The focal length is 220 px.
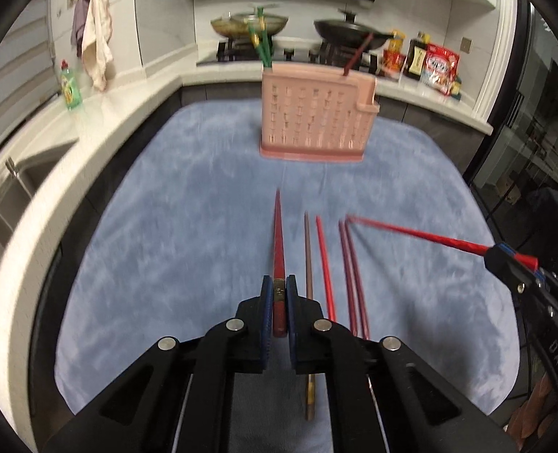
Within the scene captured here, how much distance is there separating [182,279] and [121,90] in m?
0.71

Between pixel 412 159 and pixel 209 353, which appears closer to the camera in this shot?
pixel 209 353

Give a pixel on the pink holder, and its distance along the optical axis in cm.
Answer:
(315, 122), 30.5 cm

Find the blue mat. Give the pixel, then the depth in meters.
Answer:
(170,242), 0.247 meters

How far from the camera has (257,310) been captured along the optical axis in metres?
0.09

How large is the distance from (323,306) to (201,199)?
0.674 ft

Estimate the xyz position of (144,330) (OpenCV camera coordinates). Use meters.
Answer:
(-0.139, 0.108, 0.182)

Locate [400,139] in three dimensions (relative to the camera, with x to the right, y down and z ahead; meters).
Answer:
(0.292, -0.208, 0.447)

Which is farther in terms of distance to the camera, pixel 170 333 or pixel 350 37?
pixel 350 37

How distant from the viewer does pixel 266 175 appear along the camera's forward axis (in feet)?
1.07

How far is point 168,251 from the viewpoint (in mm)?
240

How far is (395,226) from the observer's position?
0.923 feet

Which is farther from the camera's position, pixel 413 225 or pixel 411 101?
pixel 411 101

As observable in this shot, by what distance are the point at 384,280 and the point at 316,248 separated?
9.1 centimetres

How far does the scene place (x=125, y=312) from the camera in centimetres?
18.9

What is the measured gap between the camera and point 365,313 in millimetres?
210

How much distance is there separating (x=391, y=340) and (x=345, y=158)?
34.6 cm

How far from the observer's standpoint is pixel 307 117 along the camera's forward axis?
298mm

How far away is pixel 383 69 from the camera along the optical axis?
28.16 inches

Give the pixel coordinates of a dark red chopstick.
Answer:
[278,242]
